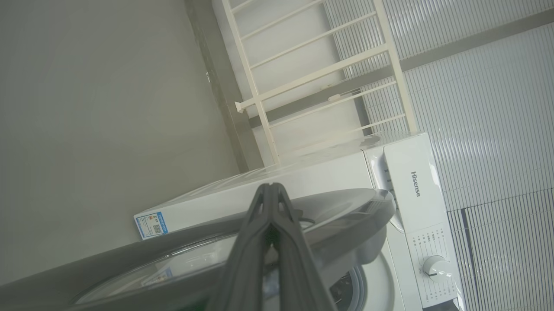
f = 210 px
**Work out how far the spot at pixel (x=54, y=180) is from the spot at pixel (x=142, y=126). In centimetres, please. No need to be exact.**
34

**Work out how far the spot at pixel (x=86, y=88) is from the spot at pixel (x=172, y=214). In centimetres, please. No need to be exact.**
48

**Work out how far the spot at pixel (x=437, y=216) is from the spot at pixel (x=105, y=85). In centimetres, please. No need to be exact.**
101

